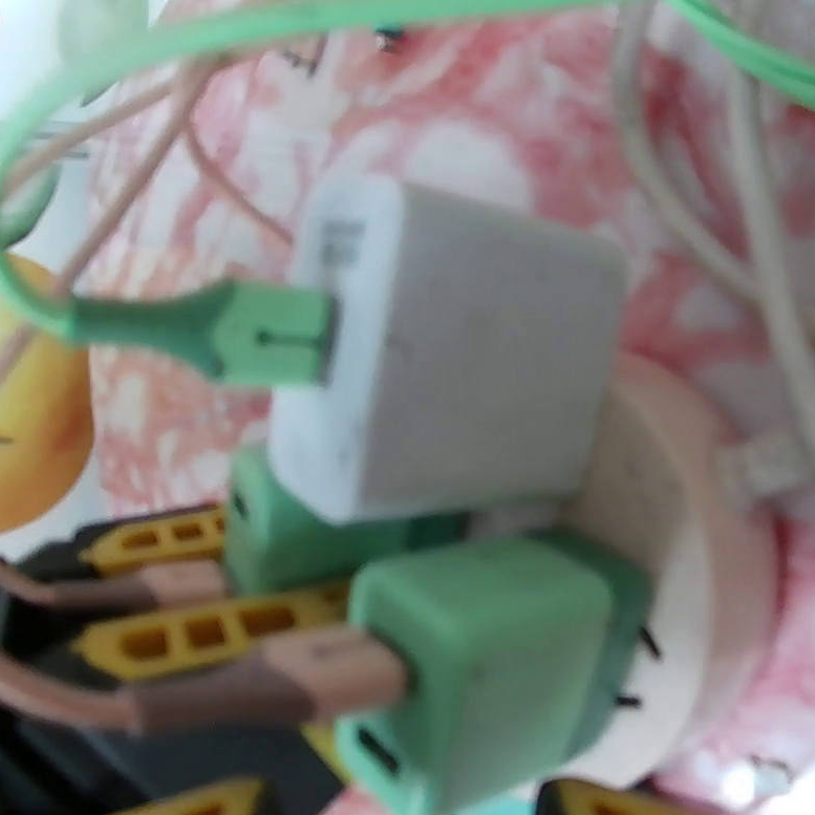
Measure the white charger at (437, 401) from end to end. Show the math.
Actual span ≈ 4.8 cm
Opposite edges: (420, 513), (470, 201)
Span in pixels = √((470 − 420)² + (513 − 201)²) = 316 px
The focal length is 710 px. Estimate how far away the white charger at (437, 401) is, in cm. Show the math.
Distance = focal length × actual span ÷ span in pixels = 710 × 4.8 ÷ 316 = 10.8 cm
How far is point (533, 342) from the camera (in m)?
0.11
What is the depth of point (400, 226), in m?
0.09
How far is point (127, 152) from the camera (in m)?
0.45
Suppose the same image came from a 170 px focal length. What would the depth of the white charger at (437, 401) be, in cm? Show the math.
Distance = focal length × actual span ÷ span in pixels = 170 × 4.8 ÷ 316 = 2.6 cm
